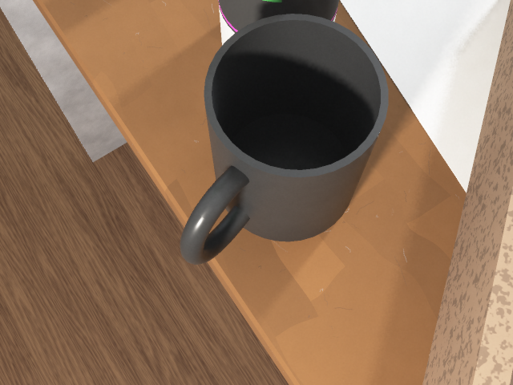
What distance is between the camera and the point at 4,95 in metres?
1.362

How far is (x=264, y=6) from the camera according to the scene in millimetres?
282

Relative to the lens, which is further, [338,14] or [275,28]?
[338,14]

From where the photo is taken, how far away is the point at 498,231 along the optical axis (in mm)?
250

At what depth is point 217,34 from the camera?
36.1 cm

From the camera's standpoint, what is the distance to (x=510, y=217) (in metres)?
0.245

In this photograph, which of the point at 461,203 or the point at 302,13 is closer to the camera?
the point at 302,13

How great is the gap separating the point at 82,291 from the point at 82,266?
0.159ft

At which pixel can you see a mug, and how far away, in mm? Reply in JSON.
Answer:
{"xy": [285, 121], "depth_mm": 338}

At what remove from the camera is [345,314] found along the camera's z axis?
0.308 metres

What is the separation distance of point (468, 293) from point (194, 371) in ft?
3.175

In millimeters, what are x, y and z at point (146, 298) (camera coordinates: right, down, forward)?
(-208, 200, 1215)

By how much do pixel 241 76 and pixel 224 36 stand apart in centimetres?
5.4

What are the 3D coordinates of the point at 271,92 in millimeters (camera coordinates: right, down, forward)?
(7, -49, 317)

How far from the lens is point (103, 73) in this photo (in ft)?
1.156

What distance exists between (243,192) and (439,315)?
0.114 meters

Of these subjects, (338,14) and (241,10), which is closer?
(241,10)

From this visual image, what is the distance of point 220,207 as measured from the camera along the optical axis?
0.248 meters
